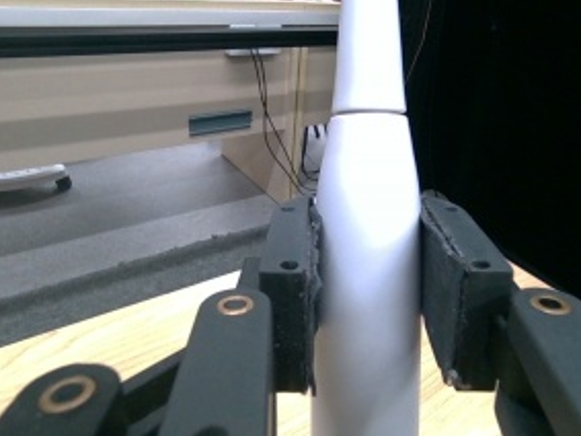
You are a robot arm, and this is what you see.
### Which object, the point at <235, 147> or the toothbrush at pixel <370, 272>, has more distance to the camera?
point at <235, 147>

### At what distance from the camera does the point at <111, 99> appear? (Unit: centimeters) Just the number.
123.2

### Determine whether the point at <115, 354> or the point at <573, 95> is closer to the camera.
point at <115, 354>

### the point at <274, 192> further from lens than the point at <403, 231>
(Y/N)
Y

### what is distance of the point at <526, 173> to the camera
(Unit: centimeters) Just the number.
87.6

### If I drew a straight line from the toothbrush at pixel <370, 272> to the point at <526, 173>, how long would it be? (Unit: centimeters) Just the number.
91.7

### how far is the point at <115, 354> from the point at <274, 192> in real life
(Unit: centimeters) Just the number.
152.5

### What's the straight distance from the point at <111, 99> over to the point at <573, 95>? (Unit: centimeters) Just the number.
110.5

